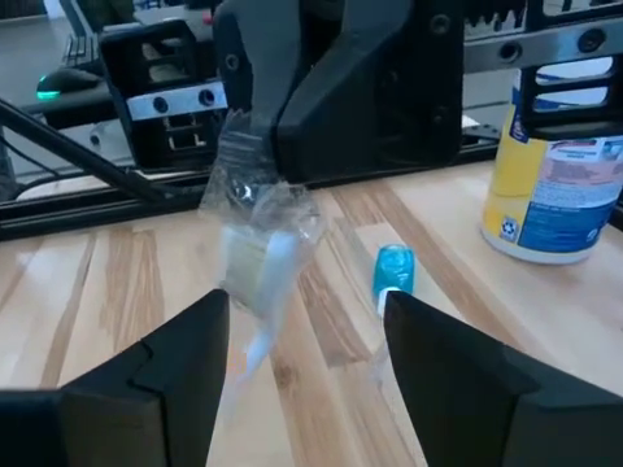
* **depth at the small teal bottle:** 0.415 metres.
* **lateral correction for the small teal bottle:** 0.114 metres right.
